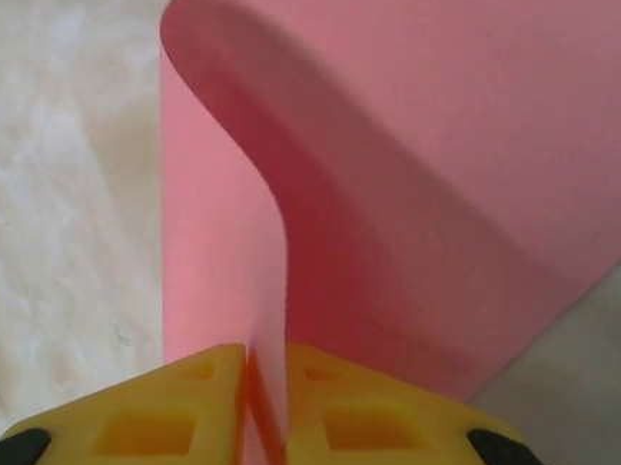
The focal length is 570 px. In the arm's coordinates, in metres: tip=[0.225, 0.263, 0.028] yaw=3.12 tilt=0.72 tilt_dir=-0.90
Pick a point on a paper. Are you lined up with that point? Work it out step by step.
Paper: pixel (447, 45)
Where the gripper would land if it went straight down: (308, 345)
Gap right in the image ≈ 0.028 m
Gap up in the image ≈ 0.056 m
Image right, in the arm's axes = (cos(yaw), sin(yaw)) = (cos(3.12), sin(3.12)) = (-1.000, 0.022)
Image up, in the arm's axes = (-sin(yaw), cos(yaw)) = (-0.022, -1.000)
Move = gap right * image right + gap up * image up = 0.028 * (-1.000, 0.022) + 0.056 * (-0.022, -1.000) = (-0.029, -0.055) m
Goal = tip + move = (0.225, 0.263) + (-0.029, -0.055) = (0.196, 0.208) m
Length of the move = sqrt((-0.029)^2 + (-0.055)^2) = 0.062 m
Lined up (within 0.02 m)? 0.062 >= 0.02, so no
